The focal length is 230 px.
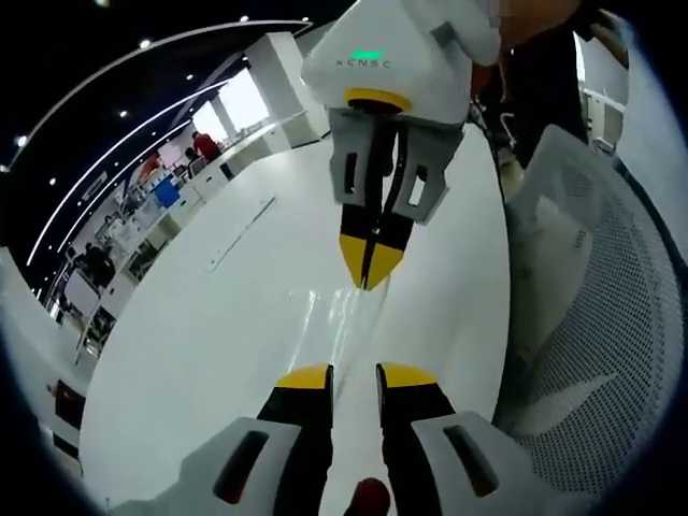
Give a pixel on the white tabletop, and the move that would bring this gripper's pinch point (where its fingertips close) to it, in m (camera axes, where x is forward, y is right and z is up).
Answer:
(215, 323), offset (0.223, -0.240, -0.066)

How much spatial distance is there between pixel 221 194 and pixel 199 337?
0.829 meters

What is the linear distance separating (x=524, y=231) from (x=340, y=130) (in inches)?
11.67

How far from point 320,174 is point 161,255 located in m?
0.795

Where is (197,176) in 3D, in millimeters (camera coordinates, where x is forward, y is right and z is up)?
(2264, -1925, 1034)

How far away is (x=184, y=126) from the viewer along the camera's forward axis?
4.361 m

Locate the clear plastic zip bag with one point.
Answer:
(346, 314)

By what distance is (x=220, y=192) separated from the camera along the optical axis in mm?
973

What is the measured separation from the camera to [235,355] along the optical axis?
287mm

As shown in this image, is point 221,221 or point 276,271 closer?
point 276,271

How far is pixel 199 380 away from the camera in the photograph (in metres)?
0.269

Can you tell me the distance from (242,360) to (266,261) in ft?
0.653

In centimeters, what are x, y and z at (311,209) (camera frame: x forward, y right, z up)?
(49.8, -8.6, 11.1)

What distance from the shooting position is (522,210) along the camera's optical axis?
10.60 inches

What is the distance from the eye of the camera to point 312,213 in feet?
1.582

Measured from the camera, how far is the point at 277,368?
0.255m

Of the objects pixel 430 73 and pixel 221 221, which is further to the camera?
pixel 221 221

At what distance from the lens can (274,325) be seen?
1.002ft

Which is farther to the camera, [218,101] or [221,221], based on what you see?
[218,101]
